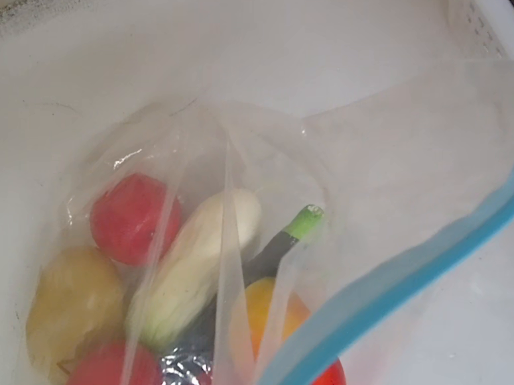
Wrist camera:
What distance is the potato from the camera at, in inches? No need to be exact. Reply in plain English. The range from the camera to the potato is 11 inches.
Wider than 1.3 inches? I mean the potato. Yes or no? yes
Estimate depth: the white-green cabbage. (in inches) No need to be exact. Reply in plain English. The range from the camera to the white-green cabbage is 11 inches.
